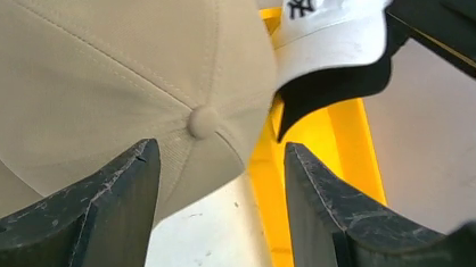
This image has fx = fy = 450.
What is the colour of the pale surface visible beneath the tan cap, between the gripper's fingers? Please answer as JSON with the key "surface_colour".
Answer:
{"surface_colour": "white"}
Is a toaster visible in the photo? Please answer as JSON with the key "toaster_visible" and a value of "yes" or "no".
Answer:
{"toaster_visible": "no"}
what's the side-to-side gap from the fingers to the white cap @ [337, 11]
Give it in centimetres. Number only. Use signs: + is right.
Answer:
12.5
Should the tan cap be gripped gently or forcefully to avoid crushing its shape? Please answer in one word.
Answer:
Gently
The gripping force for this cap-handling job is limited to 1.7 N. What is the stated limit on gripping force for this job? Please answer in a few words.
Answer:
1.7 N
